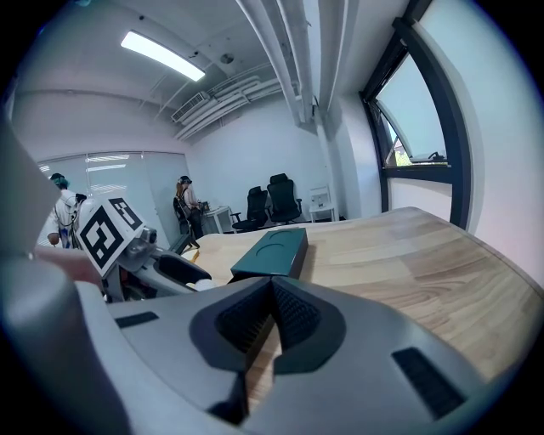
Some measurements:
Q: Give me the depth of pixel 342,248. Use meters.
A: 0.375 m
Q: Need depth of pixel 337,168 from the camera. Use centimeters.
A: 200.2 cm
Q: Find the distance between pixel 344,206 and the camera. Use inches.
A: 84.2 in
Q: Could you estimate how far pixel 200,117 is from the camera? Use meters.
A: 2.054 m
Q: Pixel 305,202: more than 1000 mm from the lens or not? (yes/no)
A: yes
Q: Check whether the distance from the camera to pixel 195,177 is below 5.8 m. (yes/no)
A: yes
